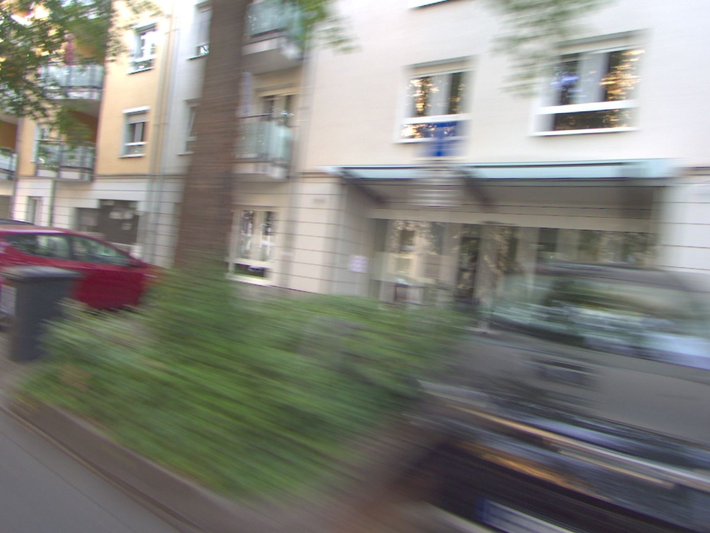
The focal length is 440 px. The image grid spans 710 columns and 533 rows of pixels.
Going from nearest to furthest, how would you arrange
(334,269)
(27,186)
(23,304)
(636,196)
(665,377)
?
(665,377) < (23,304) < (636,196) < (334,269) < (27,186)

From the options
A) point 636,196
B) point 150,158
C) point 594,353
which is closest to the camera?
point 594,353

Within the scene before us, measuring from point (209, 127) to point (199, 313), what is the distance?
1.45 m

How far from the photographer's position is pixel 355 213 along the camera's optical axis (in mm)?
10815

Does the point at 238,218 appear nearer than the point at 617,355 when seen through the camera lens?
No

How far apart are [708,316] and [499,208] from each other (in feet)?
21.5

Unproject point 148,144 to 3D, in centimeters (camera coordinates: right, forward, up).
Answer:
(-677, 1467, 383)

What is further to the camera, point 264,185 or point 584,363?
point 264,185

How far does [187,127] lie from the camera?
363 centimetres

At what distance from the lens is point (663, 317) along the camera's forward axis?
3678 millimetres

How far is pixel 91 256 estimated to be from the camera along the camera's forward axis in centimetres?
795

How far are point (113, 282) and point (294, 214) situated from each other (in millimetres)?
4476

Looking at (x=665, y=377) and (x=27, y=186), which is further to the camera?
(x=27, y=186)

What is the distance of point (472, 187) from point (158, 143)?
1073 cm

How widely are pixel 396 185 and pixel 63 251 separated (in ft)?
20.3

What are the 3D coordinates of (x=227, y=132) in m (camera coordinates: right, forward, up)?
(-1.04, 3.64, 1.05)

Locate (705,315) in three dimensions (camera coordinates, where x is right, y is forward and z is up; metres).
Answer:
(2.79, 3.41, -0.37)

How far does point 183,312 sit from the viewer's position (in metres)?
3.52

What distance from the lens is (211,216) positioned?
11.6ft

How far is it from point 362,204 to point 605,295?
829 cm

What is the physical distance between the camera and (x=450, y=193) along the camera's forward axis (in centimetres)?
522

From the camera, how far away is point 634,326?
3.75m

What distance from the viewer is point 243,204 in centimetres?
378
